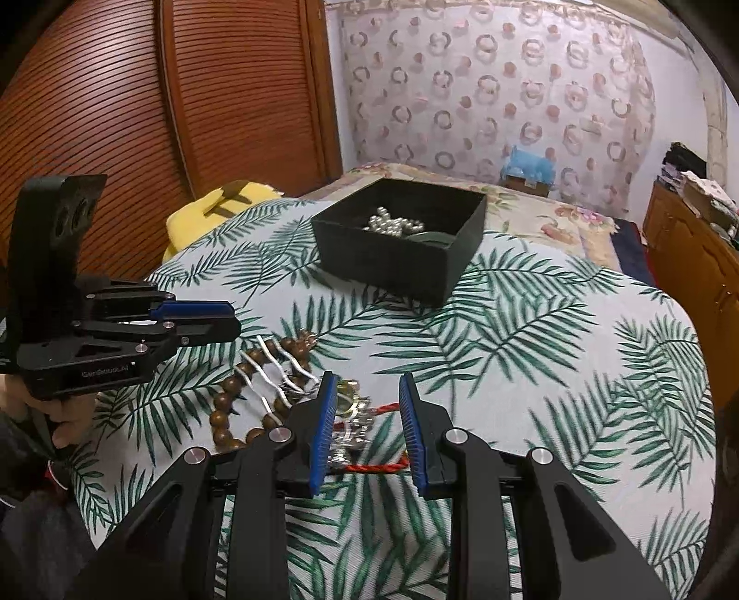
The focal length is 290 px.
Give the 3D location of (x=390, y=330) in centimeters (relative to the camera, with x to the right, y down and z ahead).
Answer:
(1.7, 1.4, 21.1)

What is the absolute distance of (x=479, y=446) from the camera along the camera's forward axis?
0.074 metres

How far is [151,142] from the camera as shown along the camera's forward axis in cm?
57.0

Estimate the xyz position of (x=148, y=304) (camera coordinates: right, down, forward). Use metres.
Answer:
(-0.153, -0.005, 0.154)

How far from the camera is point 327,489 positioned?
0.430 ft

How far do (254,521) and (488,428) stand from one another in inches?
5.53

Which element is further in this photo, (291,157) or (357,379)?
(291,157)

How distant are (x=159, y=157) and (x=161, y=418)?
2.908ft

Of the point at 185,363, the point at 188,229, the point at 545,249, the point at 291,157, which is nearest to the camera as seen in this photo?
the point at 185,363

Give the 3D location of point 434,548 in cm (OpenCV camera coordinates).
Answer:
(3.3, 11.6, 10.1)

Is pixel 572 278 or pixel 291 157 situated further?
pixel 291 157

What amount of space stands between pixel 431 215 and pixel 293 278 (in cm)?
16.4

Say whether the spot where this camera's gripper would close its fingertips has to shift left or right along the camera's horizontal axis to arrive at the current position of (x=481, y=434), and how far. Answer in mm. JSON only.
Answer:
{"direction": "right", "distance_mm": 65}

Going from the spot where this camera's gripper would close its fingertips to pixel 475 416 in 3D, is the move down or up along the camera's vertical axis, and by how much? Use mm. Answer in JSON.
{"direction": "down", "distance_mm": 26}

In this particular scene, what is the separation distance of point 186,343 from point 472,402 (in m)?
0.173

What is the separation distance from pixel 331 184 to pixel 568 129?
160.1 cm

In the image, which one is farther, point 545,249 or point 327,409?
point 545,249

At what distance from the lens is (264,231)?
0.364m

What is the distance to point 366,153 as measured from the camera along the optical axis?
2102 millimetres

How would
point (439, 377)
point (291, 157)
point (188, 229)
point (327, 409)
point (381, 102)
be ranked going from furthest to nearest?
point (381, 102) > point (291, 157) > point (188, 229) > point (439, 377) > point (327, 409)

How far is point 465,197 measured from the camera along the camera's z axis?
26.5 centimetres

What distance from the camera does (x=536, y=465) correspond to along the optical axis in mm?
61

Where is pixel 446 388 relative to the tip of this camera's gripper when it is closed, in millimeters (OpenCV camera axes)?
(48, 12, 41)

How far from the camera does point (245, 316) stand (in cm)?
23.9

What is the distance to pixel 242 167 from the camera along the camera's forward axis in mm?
900

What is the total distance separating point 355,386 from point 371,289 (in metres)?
0.105

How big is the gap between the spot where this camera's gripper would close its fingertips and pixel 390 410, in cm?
4.3
